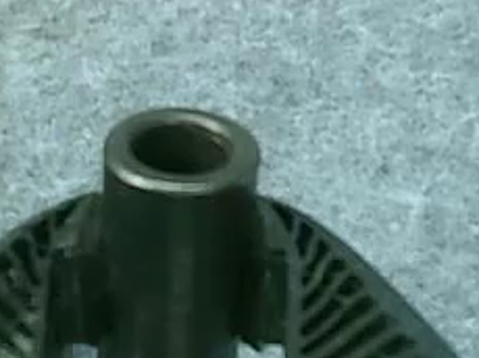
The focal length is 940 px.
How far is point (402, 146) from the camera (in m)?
0.170
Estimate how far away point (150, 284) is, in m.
0.115
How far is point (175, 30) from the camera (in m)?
0.179
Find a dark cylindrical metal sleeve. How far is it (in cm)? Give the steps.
Location: (180, 219)
Opposite edges: (107, 264), (253, 264)
Size in the image = 253 - 107 = 146 px
Actual size ~ 1.8 cm
Depth = focal length * actual size / size in the image = 940 * 1.8 / 146 = 11.6 cm
